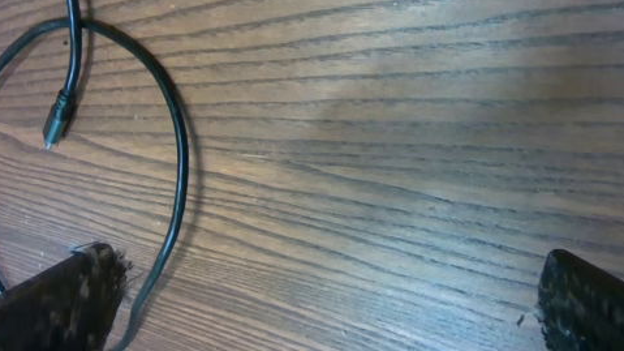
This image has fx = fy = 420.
- the small plug at pixel column 61, row 111 forward offset from the jaw tips along the approach axis (centimeters): 13
- side shift to align with the small plug at pixel column 61, row 111 (centimeters; positive means left): 15
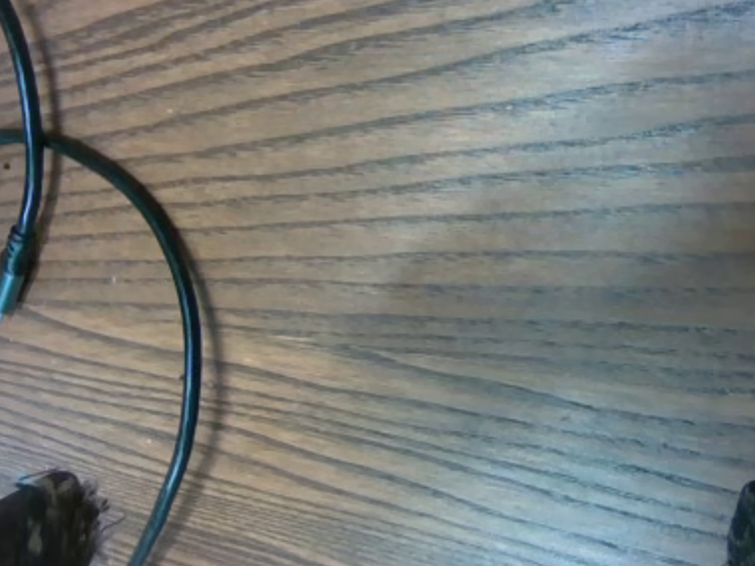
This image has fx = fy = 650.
- the small plug at pixel column 14, row 267 forward offset from the jaw tips along the approach axis (centimeters): 13
- side shift to align with the small plug at pixel column 14, row 267 (centimeters; count left as positive): 14
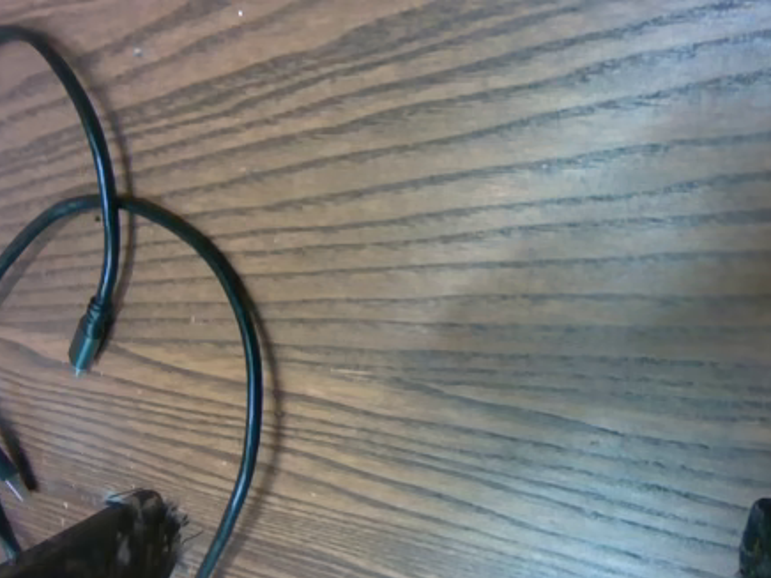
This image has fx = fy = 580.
- the small plug at pixel column 92, row 327 forward offset from the jaw tips along the approach axis (centimeters): 12
- side shift to align with the small plug at pixel column 92, row 327 (centimeters; count left as positive): 15
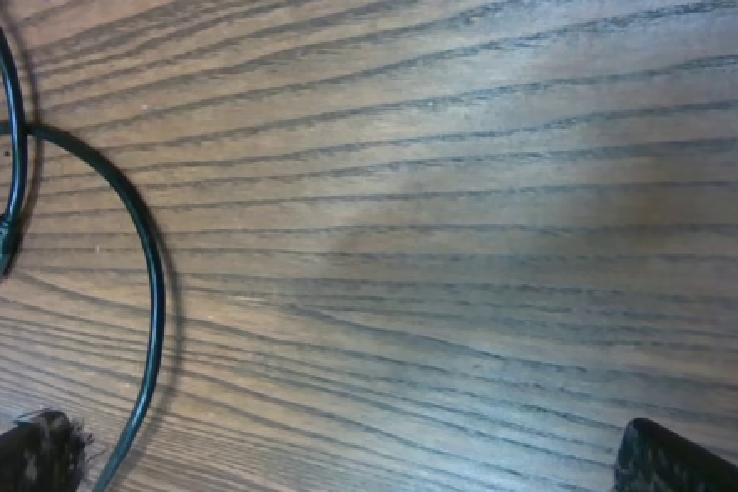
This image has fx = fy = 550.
- the small plug at pixel column 2, row 246 forward offset from the jaw tips along the approach axis (centimeters): 13
- side shift to align with the small plug at pixel column 2, row 246 (centimeters; positive means left): 15
